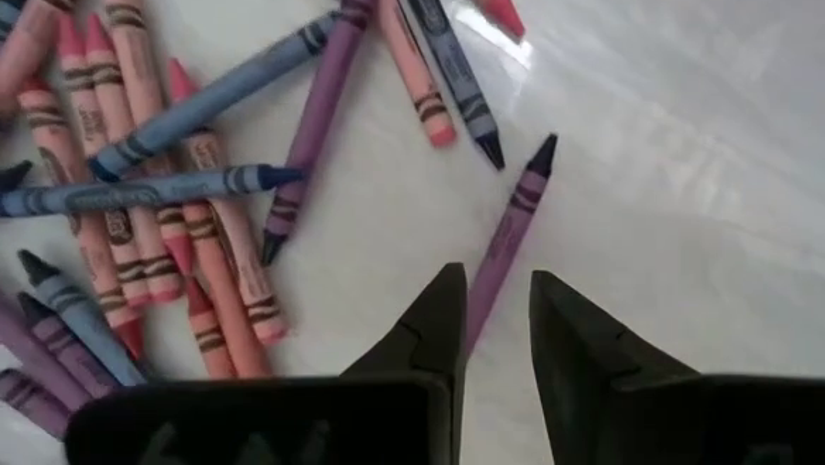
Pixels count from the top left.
Input: Would the pink crayon seen at [161, 272] be close enough for the gripper if its fingertips can move just 5.3 cm? Format: JSON
Output: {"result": false}
Input: How should the gripper move sideways to line up with the blue crayon seen at [297, 48]: to the left or to the right? Format: JSON
Output: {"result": "left"}
Input: Up or down: where is the pink crayon seen at [161, 272] in the image relative to the blue crayon seen at [297, 48]? Format: JSON
Output: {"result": "down"}
